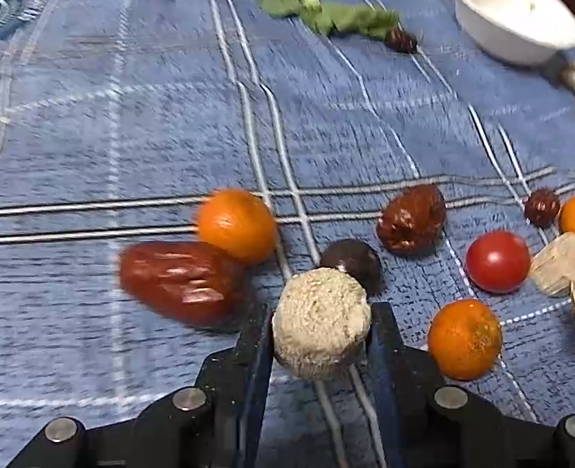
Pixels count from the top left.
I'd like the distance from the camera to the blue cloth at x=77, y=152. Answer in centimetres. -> The depth is 19.5 centimetres.
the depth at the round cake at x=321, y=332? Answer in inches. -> It's roughly 4.3 inches from the lens.
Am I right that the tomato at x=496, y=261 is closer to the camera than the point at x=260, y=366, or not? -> no
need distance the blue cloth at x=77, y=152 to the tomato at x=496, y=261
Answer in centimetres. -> About 20.5 centimetres apart.
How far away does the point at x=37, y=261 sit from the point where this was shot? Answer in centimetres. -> Estimated at 15.8 centimetres.
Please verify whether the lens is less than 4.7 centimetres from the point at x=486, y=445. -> no
